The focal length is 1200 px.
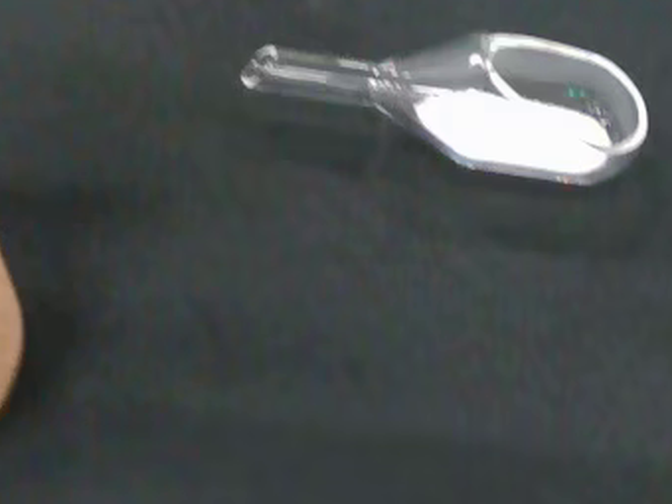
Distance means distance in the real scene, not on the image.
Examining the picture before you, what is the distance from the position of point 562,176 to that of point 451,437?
83mm

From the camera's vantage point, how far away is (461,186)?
318 millimetres

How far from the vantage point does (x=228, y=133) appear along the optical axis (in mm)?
327

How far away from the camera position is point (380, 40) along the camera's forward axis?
348mm

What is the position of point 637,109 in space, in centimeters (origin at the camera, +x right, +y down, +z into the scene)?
(8.0, -3.8, 31.5)

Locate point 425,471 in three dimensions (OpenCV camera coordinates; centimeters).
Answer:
(2.0, 5.0, 27.1)

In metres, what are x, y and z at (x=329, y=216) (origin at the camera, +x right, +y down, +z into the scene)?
(-0.002, -0.009, 0.312)

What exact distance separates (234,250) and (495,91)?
0.265 feet

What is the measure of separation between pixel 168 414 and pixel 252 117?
90 mm

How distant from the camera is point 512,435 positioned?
0.276 metres

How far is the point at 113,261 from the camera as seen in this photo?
0.303 m

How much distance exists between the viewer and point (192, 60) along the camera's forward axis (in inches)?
13.45

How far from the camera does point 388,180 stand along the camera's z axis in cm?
31.8

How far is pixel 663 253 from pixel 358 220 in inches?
3.13

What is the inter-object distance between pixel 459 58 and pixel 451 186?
35 millimetres

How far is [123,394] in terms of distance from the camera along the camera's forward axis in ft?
0.926

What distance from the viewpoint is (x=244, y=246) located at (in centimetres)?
30.6

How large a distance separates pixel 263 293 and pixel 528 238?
0.069m
